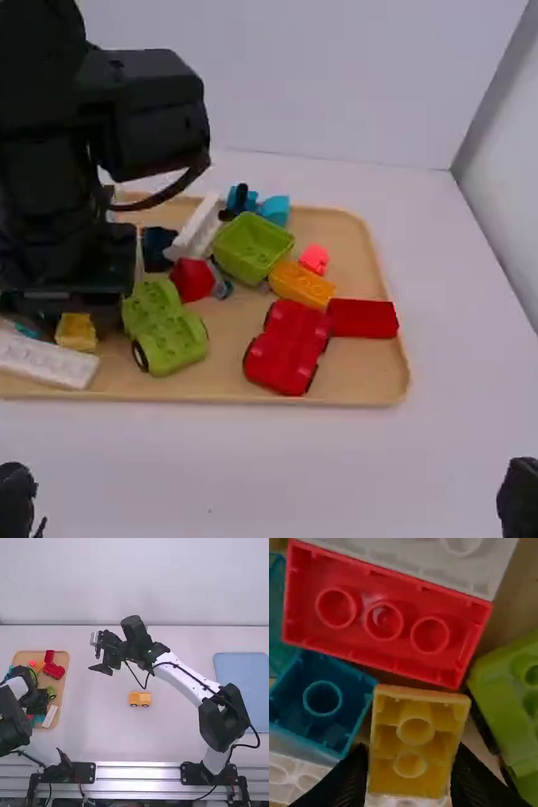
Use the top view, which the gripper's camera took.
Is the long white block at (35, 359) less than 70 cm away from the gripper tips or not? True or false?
true

